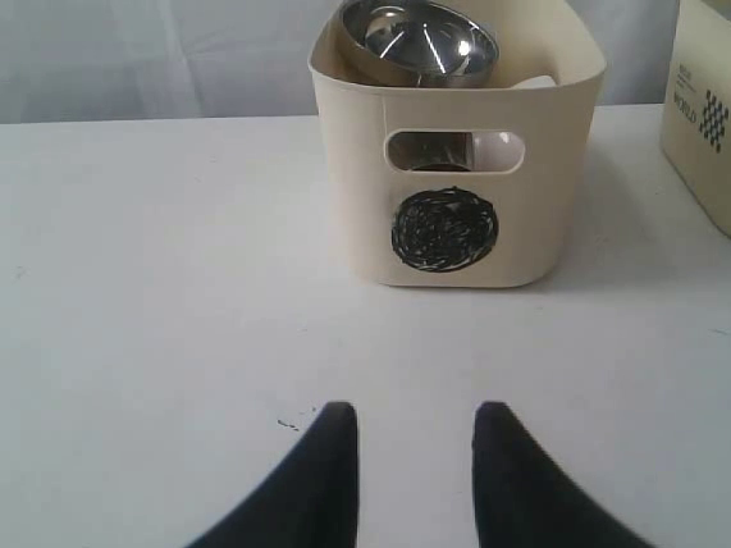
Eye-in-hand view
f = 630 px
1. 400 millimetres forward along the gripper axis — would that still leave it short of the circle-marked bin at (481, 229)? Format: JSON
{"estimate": false}
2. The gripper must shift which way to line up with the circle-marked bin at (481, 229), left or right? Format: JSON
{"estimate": "right"}
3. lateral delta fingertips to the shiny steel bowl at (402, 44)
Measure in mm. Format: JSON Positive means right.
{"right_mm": -5}
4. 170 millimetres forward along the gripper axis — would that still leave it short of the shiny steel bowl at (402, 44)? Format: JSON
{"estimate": true}
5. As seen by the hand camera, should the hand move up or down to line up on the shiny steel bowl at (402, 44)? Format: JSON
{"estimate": "up"}
